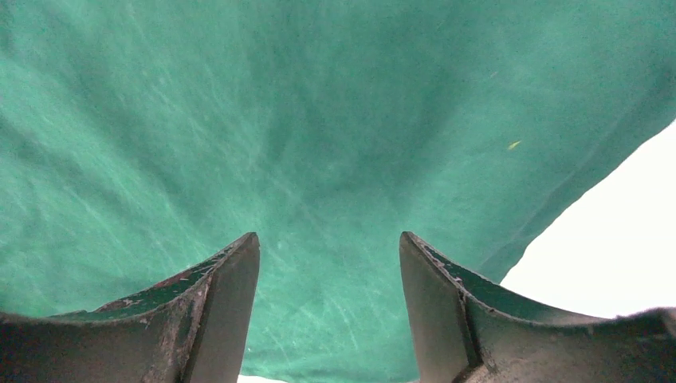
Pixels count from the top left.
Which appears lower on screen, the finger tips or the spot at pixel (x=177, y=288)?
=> the spot at pixel (x=177, y=288)
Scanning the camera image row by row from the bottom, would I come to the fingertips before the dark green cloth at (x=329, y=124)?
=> yes
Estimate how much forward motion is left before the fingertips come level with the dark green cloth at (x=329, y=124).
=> 0.041 m
